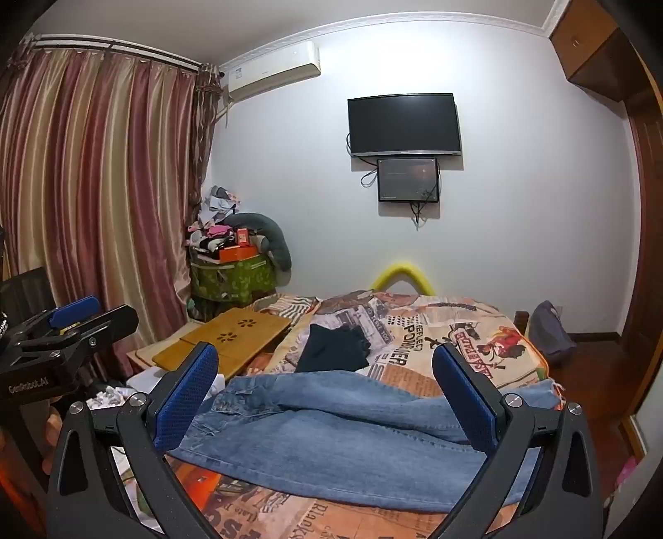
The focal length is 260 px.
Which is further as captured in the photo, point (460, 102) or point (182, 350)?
point (460, 102)

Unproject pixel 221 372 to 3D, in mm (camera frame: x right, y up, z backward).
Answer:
(-315, -299, -703)

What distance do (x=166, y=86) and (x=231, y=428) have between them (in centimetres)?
241.0

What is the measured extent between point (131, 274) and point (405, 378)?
1677mm

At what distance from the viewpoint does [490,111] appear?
1.179m

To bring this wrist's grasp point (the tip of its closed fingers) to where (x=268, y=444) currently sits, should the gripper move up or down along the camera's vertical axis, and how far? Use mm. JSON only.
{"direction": "down", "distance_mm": 210}

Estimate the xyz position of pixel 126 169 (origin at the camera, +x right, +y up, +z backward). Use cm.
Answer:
(-134.8, 72.0, -124.3)

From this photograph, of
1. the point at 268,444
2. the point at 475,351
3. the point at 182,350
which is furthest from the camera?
the point at 182,350

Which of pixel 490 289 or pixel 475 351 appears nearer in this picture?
pixel 475 351

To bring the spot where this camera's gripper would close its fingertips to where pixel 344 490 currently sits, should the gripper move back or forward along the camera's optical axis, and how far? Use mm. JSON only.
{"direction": "forward", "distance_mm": 100}

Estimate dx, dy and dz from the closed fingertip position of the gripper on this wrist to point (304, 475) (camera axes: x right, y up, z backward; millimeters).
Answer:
(-27, -220, -126)

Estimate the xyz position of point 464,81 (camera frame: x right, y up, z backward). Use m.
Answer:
(0.964, 1.338, -1.178)

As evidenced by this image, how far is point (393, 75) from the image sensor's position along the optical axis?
1356 mm

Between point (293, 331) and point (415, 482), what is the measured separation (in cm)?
73.4

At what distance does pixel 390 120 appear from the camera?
4.635 feet

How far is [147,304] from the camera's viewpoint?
1.447m

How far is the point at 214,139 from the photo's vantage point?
6.680ft

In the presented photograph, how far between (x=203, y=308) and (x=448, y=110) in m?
2.395

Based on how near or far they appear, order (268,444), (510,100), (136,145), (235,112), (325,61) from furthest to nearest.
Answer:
1. (235,112)
2. (325,61)
3. (136,145)
4. (510,100)
5. (268,444)

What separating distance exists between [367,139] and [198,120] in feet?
4.890

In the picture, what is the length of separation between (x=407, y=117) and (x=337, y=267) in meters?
1.181

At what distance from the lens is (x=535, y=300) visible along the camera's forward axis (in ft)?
4.506

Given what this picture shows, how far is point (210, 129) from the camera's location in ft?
6.259

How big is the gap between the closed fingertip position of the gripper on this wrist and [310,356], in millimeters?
634

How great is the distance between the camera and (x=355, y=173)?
166.8 cm

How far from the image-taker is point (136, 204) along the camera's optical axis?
1368 mm
